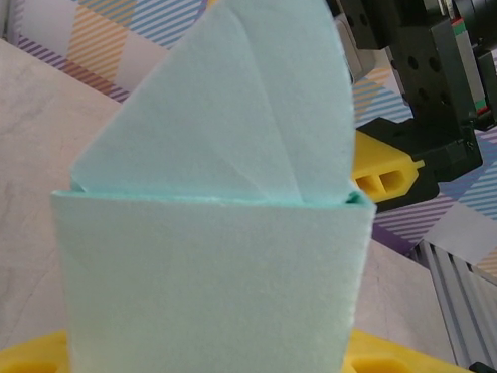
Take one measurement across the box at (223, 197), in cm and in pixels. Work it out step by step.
Actual size ~ 3.8 cm
Opposite edges: (54, 218), (352, 182)
Size in pixels = sqrt((352 - 54)**2 + (218 - 182)**2) = 300 px
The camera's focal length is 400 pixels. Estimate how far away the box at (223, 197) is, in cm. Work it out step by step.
Depth = focal length * actual size / size in pixels = 400 * 3.8 / 300 = 5.1 cm
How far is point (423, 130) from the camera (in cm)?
19.0
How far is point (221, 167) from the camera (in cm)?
4.9
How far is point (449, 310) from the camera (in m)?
0.466
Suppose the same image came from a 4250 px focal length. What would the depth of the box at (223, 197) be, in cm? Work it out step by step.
Depth = focal length * actual size / size in pixels = 4250 * 3.8 / 300 = 53.8 cm
